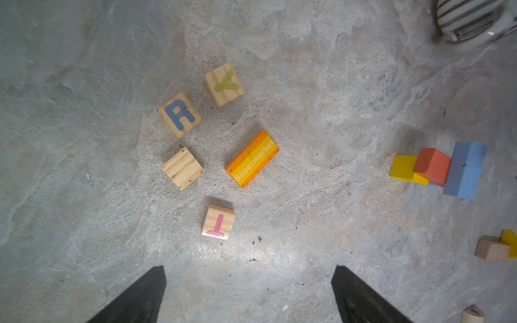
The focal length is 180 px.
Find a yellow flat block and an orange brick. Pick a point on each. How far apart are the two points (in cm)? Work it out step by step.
Yellow flat block: pixel (402, 167), depth ≈ 24.3 cm
Orange brick: pixel (252, 159), depth ≈ 19.4 cm
Gap in the image plane ≈ 20.4 cm
Depth gap = 24.3 - 19.4 = 4.9 cm
Straight-line distance = sqrt(gap in the image plane^2 + depth gap^2) = sqrt(20.4^2 + 4.9^2) = 21.0 cm
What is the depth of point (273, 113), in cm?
20.8
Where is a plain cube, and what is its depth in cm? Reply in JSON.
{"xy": [182, 168], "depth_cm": 17.9}
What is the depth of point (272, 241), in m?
0.23
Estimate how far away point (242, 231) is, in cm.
21.7
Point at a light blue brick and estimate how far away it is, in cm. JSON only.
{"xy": [464, 170], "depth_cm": 20.5}
